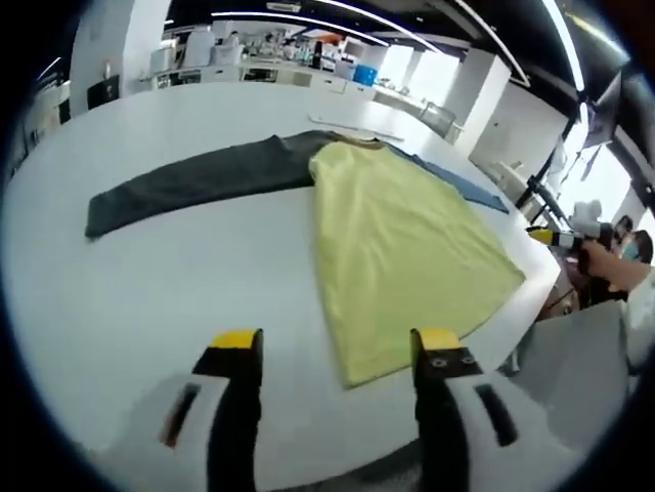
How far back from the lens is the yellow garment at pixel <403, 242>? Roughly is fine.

It's 25 centimetres away.

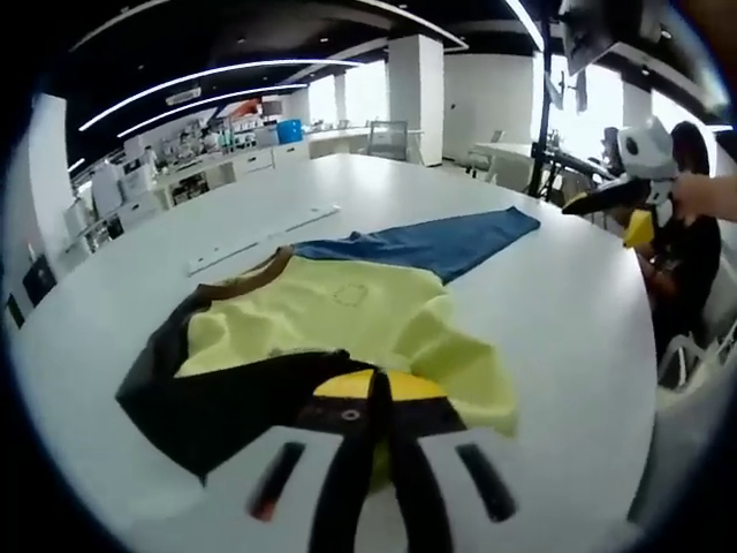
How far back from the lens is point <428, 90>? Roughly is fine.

It's 321 centimetres away.

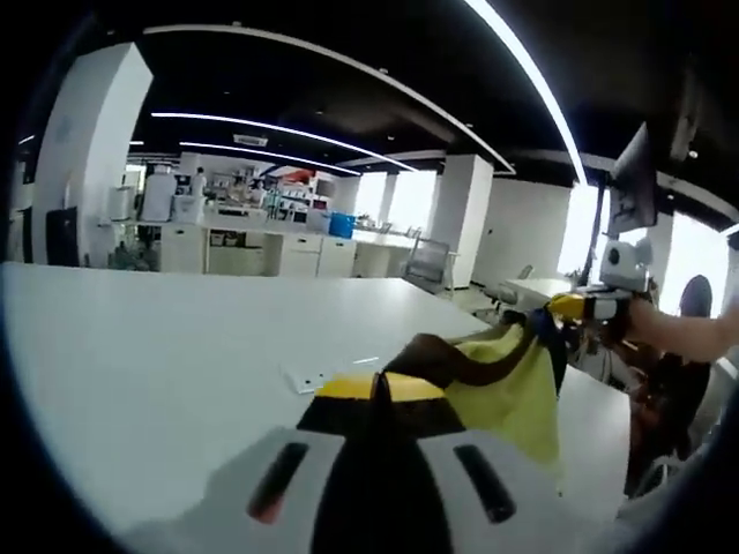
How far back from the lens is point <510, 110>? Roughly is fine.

It's 227 centimetres away.

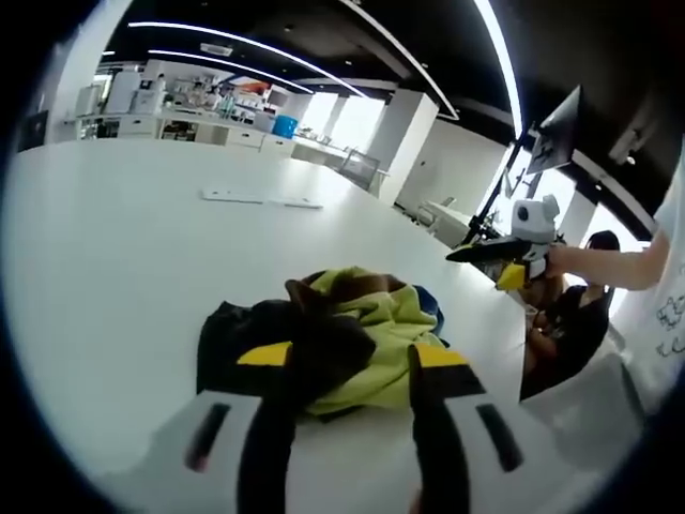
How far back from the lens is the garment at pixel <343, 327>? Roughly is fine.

It's 15 centimetres away.

